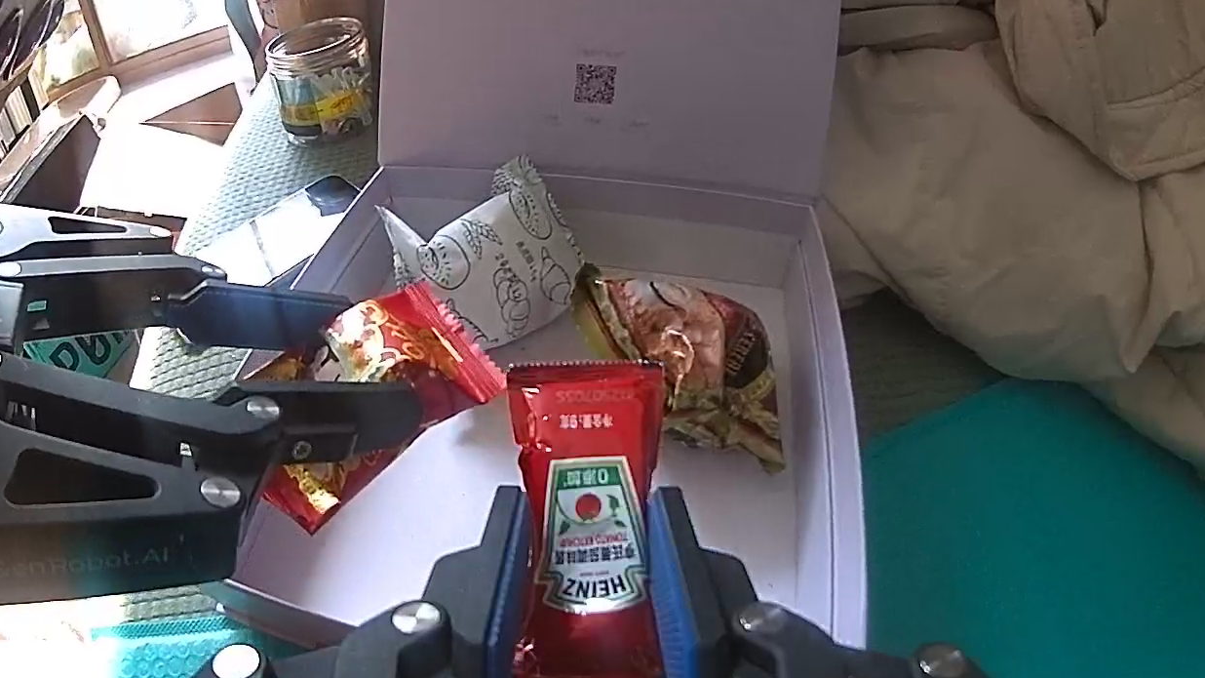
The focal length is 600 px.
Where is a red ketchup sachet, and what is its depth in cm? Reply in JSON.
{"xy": [588, 422], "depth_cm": 13.4}
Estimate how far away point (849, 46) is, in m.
0.278
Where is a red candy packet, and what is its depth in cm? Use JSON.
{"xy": [404, 335], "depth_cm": 16.1}
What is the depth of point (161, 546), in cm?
7.1
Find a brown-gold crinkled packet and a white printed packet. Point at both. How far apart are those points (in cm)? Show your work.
Brown-gold crinkled packet: at (707, 343), depth ≈ 21.2 cm
White printed packet: at (506, 264), depth ≈ 24.6 cm
Offset in the image plane ≈ 8.3 cm
Depth offset = 24.6 - 21.2 = 3.4 cm
Straight-line distance = √(offset in the image plane² + depth offset²) = √(8.3² + 3.4²) = 9.0 cm
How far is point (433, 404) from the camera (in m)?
0.154
